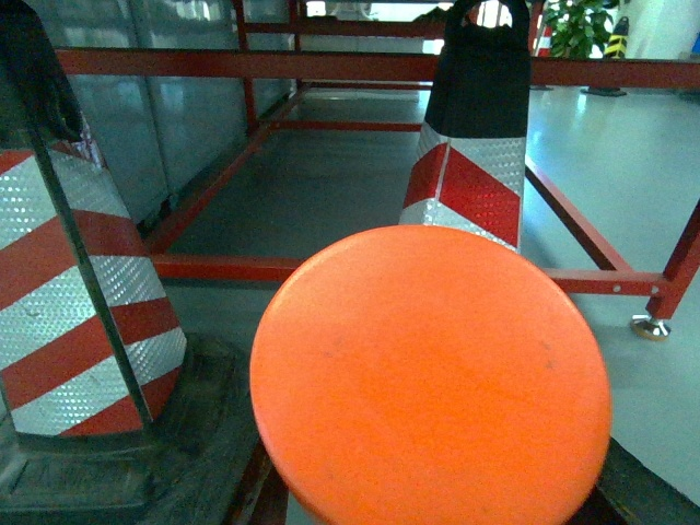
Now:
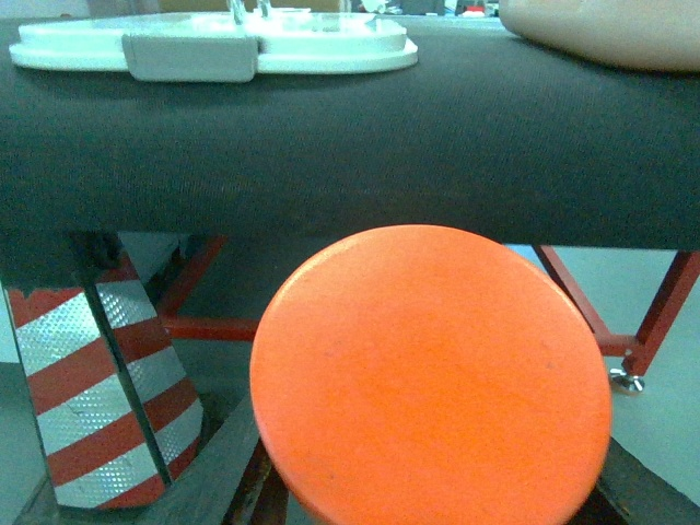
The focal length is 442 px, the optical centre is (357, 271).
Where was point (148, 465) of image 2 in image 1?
[118, 384]
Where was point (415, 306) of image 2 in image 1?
moved
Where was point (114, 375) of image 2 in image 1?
[74, 267]
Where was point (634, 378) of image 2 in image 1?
[660, 322]
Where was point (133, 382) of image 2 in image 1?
[98, 279]
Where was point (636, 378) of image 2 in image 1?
[661, 323]
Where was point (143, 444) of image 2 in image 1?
[112, 357]
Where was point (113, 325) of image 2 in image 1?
[72, 205]
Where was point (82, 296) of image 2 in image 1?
[33, 161]
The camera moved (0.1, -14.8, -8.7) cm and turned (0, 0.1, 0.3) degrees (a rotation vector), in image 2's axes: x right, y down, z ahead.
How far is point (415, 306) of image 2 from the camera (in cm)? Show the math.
Match in image 1: it moved, so can't triangulate
Depth by eye ≈ 6.4 cm
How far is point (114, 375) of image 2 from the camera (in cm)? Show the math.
Match in image 1: (74, 267)
Lens distortion: small
Without the rotation = (74, 267) rotated by (0, -0.1, -0.3) degrees = (73, 268)
Shift in y = 268 - 375 = -107 px
Pixels from centre = 268 - 271 = -3 px
Depth = (focal length * move down - pixels from centre * move ahead) / shift = (442 * (-14.8) - (-3) * (-8.7)) / (-107) = (-6541.6 - 26.1) / (-107) = -6567.7 / (-107) = 61.4 cm
